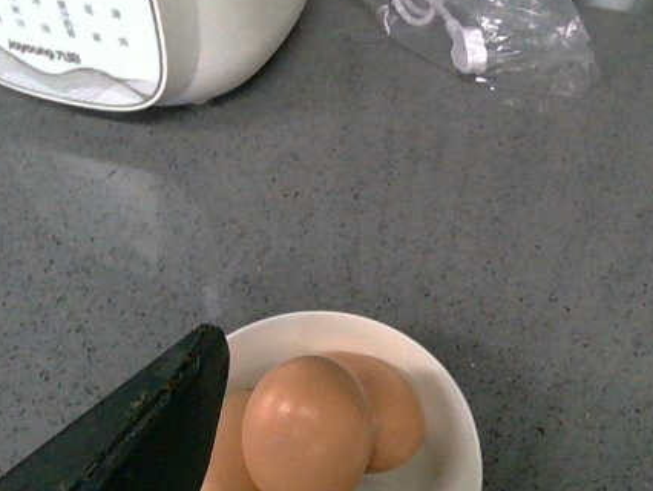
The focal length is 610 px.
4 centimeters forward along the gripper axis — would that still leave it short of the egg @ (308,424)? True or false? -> true
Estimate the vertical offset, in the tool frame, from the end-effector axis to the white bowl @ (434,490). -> 13.8 centimeters down
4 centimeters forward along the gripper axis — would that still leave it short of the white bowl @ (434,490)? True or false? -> true
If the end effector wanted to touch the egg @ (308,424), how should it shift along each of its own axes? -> 4.0 centimeters to the left / 8.1 centimeters down / 5.2 centimeters forward
